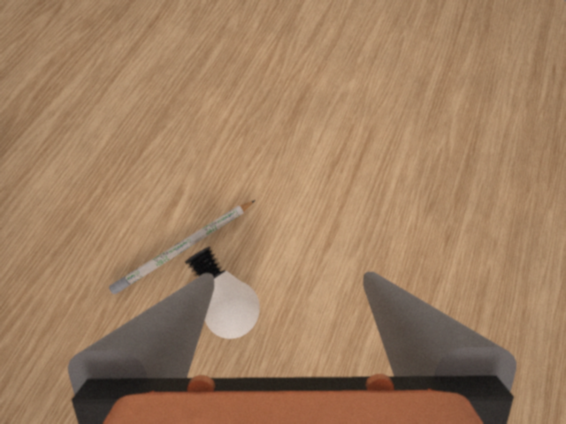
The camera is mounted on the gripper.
checking depth order, point [235, 283] or point [46, 7] nearer the camera?
A. point [235, 283]
B. point [46, 7]
A.
Give the 3D distance separating the pencil @ [178, 248] and the bulb @ [227, 298].
A. 0.15 m
B. 0.07 m
C. 0.34 m
D. 0.03 m
B.
Measure how far point [554, 231] and point [300, 177] are from each other.
A. 0.34 m
B. 0.64 m
A.
